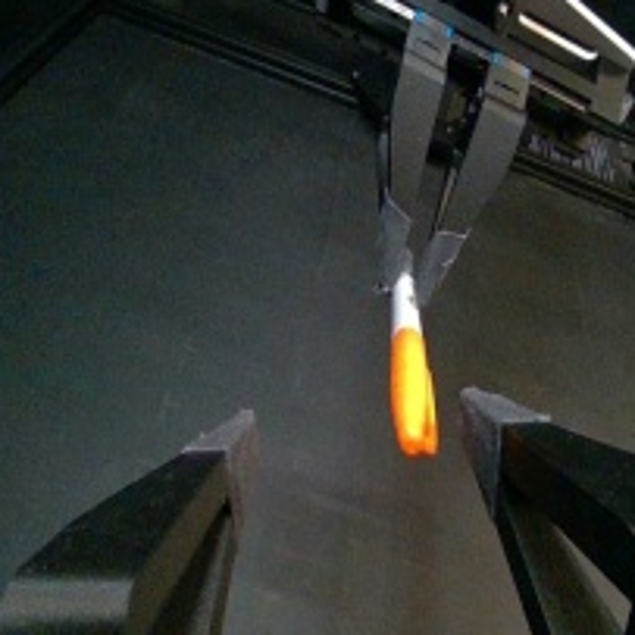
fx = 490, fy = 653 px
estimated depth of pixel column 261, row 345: 41 cm
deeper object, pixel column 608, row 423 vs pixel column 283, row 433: Pixel column 608, row 423
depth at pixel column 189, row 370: 38 cm
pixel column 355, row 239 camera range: 50 cm
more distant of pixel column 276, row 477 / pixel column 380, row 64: Pixel column 380, row 64
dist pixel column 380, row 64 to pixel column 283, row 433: 46 cm
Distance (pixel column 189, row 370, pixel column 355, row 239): 20 cm
